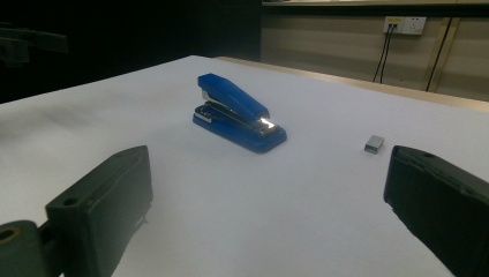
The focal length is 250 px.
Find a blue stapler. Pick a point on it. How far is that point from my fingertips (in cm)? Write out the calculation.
Where the fingertips would meet: at (263, 152), depth: about 11.2 cm
Blue stapler: at (231, 114), depth: about 30.5 cm
Ahead = object depth - fingertip depth = 30.5 - 11.2 = 19.3 cm
Right of the fingertips: about -2.4 cm
Down from the fingertips: about -3.5 cm
Straight-line distance = sqrt(ahead^2 + right^2 + down^2) = sqrt(19.3^2 + (-2.4)^2 + (-3.5)^2) = 19.8 cm
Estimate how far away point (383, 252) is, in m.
0.165
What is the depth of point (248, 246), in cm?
17.5
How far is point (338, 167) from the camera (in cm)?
24.4
